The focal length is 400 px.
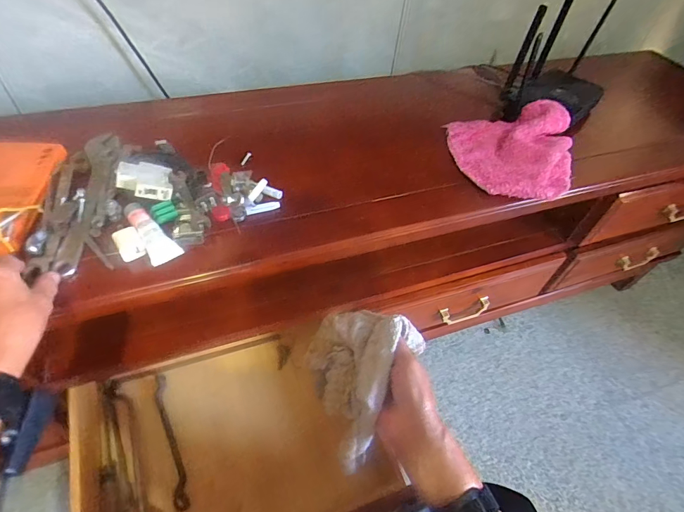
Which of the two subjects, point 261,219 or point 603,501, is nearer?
point 261,219

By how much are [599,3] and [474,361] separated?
0.87 meters

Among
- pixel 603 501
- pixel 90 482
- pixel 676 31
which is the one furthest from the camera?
pixel 676 31

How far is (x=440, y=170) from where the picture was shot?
25.98 inches

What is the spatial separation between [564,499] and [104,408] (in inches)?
37.27

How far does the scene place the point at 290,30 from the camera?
2.740 ft

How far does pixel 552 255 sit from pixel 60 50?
1029mm

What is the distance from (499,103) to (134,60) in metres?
0.70

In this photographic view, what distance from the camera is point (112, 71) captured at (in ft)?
2.51

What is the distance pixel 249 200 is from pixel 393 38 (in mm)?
593

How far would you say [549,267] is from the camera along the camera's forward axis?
854mm

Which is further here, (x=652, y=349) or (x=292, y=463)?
(x=652, y=349)

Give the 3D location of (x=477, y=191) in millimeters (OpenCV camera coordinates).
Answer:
(212, -101, 619)

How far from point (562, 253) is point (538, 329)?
38.6 centimetres

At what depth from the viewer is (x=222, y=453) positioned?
65.3 centimetres

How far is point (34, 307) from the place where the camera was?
0.37 metres

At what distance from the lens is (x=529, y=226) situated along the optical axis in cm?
83.5

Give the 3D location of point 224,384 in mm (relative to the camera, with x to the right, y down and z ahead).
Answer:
(-211, 232, 714)

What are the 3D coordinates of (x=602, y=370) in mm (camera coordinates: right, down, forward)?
(707, 310, 1073)

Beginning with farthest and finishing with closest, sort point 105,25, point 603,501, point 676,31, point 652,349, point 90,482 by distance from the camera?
point 652,349
point 676,31
point 603,501
point 105,25
point 90,482

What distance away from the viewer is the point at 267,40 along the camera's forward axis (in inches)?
32.84

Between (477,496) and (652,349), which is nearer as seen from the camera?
(477,496)

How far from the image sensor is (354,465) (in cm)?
45.8
